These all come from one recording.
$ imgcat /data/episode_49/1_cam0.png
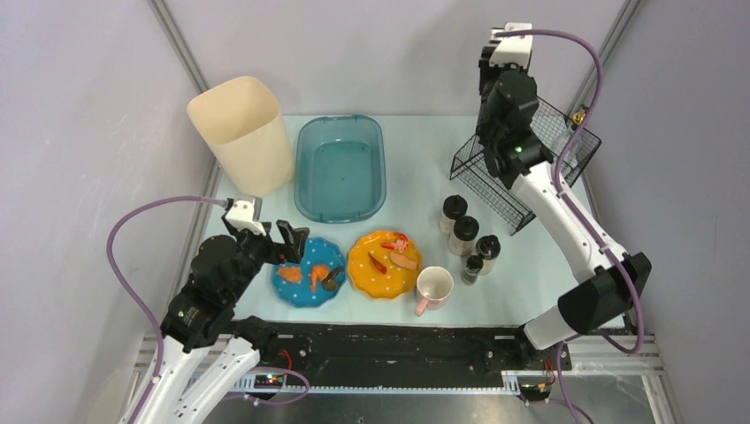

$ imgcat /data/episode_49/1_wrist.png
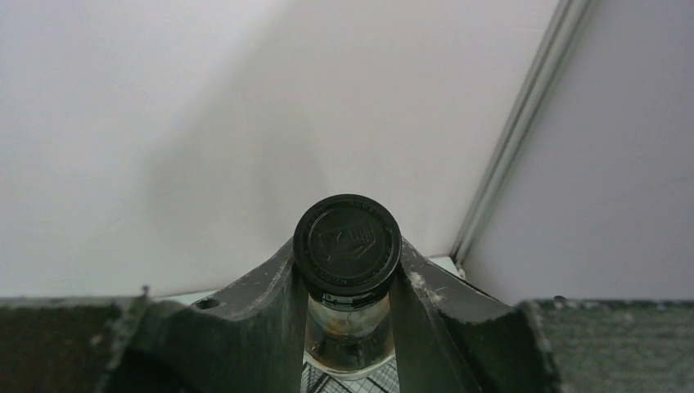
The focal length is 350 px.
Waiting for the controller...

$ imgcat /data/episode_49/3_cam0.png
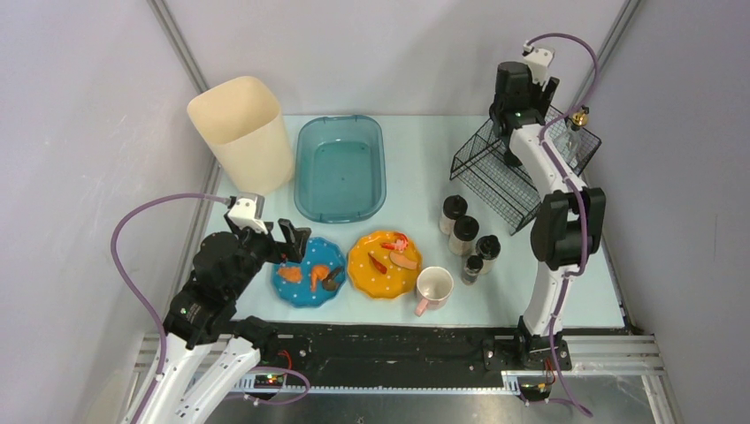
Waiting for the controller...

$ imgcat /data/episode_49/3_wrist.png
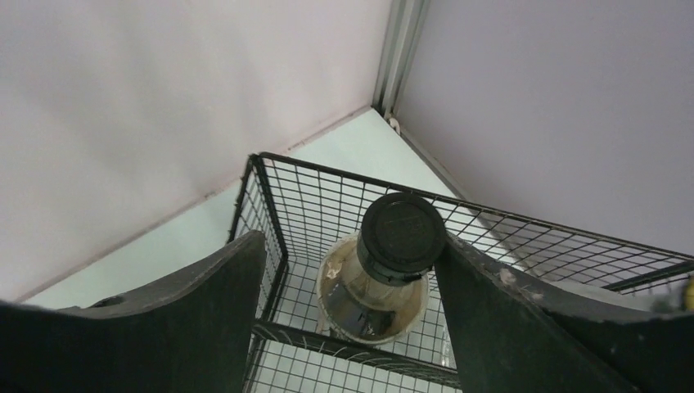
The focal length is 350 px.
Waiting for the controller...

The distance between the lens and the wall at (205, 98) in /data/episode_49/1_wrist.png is 0.413 metres.
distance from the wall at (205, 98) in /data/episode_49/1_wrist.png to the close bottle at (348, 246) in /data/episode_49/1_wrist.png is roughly 0.378 metres
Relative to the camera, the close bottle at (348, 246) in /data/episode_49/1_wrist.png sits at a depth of 0.102 metres.
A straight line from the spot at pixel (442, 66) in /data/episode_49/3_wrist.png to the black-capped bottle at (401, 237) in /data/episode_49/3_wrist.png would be 0.371 metres long.
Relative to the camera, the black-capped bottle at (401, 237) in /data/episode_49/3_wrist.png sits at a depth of 0.117 metres.
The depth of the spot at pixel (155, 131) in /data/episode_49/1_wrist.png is 0.422 metres.
